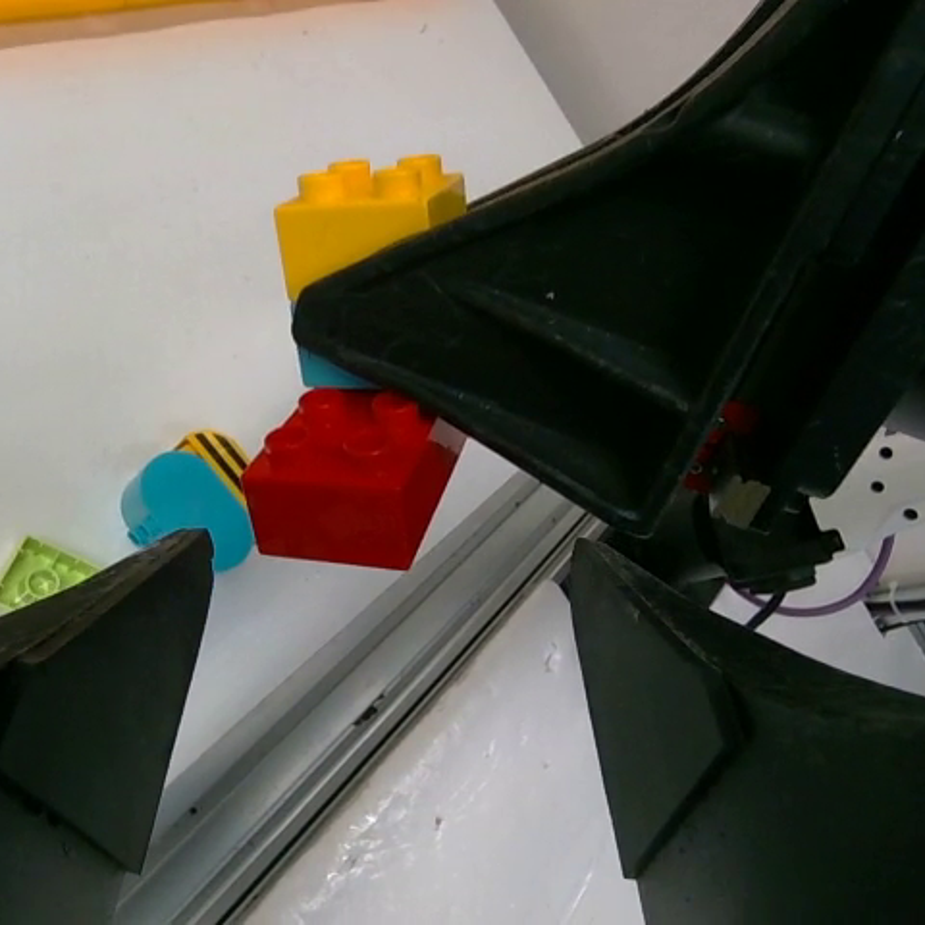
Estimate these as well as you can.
Q: Report fingertip-to-red lego at x=345, y=482 range. Measure in millimeters. Just the number.
A: 20
